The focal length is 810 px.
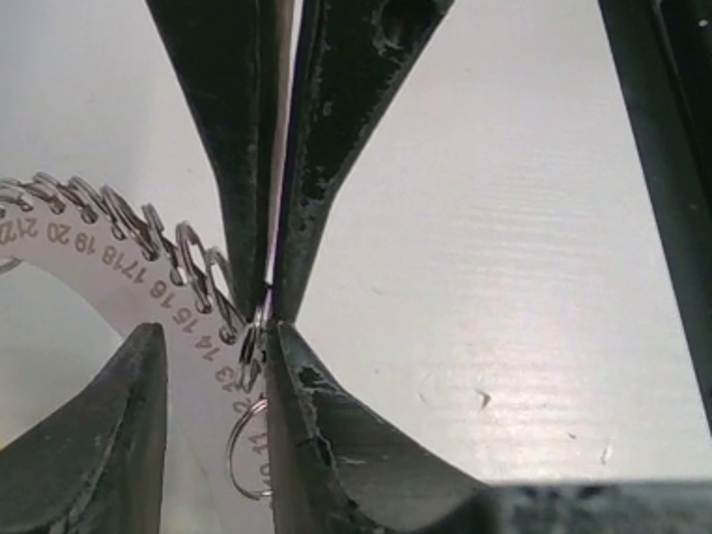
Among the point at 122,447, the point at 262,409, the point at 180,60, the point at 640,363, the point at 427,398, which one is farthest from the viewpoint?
the point at 640,363

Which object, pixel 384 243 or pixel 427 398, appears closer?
pixel 427 398

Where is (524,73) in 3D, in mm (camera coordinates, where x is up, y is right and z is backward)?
(76, 64, -328)

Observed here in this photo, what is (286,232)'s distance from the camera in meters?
0.141

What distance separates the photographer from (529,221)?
0.961 ft

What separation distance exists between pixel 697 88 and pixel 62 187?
0.899 feet

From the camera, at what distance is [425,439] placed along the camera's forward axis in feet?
0.806

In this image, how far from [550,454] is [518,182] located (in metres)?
0.099

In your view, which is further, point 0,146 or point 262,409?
point 0,146

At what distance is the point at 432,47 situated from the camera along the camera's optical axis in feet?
1.072

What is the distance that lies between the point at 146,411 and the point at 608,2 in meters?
0.331

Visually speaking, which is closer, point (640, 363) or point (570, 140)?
point (640, 363)

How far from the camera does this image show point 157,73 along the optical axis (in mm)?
295

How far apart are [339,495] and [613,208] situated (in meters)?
0.250

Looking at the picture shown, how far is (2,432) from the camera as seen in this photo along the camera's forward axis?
22.1 centimetres

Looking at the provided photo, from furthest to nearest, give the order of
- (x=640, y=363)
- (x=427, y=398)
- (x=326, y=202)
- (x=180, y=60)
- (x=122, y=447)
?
1. (x=640, y=363)
2. (x=427, y=398)
3. (x=326, y=202)
4. (x=180, y=60)
5. (x=122, y=447)

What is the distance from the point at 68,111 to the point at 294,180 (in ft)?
0.592

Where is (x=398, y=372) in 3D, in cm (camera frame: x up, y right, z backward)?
(-3.2, 1.2, -25.5)

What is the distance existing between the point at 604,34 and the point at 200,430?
0.850 feet

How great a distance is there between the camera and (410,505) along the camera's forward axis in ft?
0.236

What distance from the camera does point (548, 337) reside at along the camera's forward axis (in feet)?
0.890

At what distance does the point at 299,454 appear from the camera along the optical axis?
0.089 m

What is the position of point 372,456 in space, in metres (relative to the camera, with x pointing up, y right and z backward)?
(-0.020, 0.001, -0.088)
